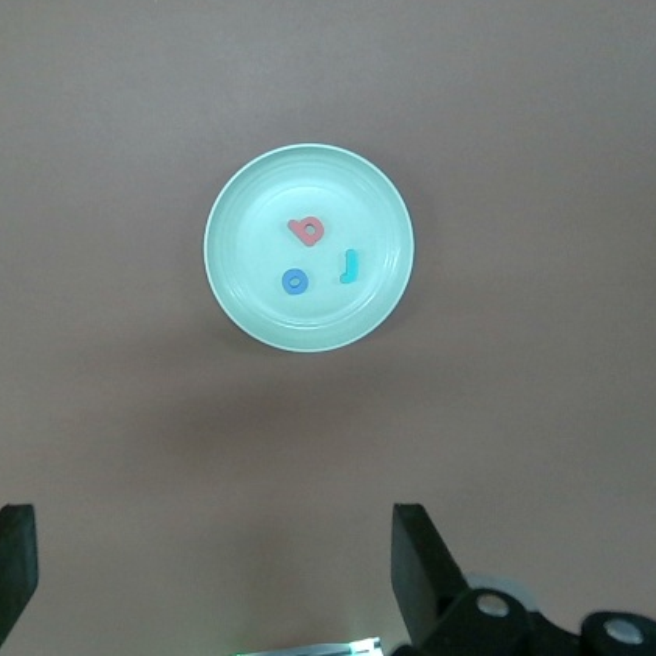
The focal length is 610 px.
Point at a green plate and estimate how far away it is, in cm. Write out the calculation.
Location: (309, 239)
Endpoints: (215, 201), (401, 294)
Size in pixels = sqrt((401 - 215)^2 + (294 - 201)^2) = 208 px
True size: about 19.6 cm
Distance = focal length * true size / size in pixels = 610 * 19.6 / 208 = 57.5 cm
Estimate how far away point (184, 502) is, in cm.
64.3
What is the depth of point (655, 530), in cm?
64.4
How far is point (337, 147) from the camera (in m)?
0.576
